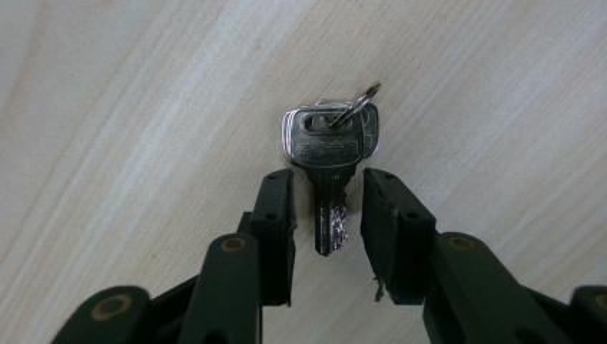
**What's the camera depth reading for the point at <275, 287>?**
2.9 inches

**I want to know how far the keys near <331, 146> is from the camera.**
4.2 inches

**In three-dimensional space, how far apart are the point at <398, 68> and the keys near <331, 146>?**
1.4 inches

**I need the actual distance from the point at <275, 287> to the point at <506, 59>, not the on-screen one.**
4.2 inches

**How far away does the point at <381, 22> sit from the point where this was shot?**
4.1 inches

